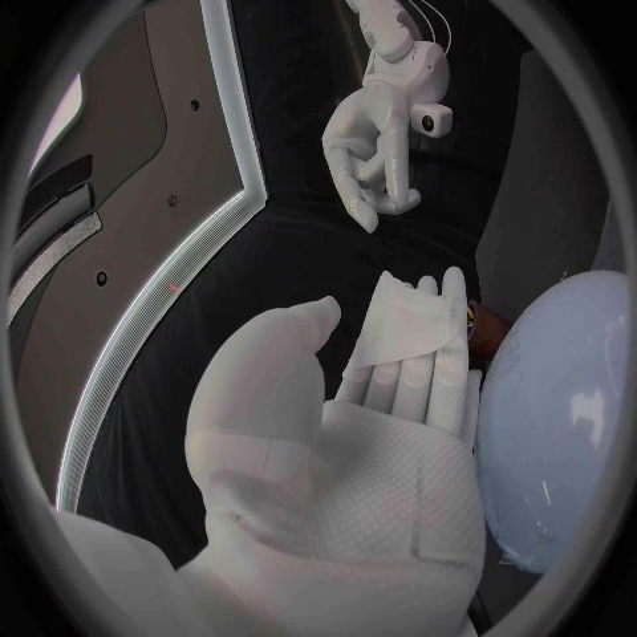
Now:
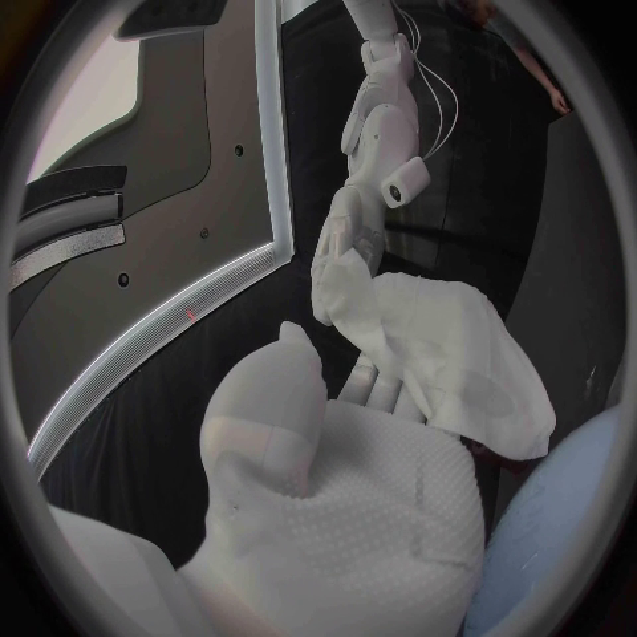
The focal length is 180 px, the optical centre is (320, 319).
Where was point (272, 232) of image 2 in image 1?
[242, 180]
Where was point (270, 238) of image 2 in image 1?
[240, 186]
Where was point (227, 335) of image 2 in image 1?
[214, 294]
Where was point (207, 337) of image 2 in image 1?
[195, 303]
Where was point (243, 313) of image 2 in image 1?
[225, 269]
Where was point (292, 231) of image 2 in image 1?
[262, 174]
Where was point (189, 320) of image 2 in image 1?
[173, 293]
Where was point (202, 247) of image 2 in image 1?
[172, 216]
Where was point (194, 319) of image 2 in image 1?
[178, 291]
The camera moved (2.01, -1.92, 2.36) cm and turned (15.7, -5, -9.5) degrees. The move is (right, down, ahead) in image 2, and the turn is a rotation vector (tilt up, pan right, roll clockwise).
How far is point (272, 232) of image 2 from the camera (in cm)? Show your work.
Same point in image 1: (242, 180)
Lens distortion: too large to triangulate
Estimated depth ~ 146.4 cm
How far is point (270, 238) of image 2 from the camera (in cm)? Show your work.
Same point in image 1: (240, 186)
Lens distortion: too large to triangulate
Estimated depth ~ 146.8 cm
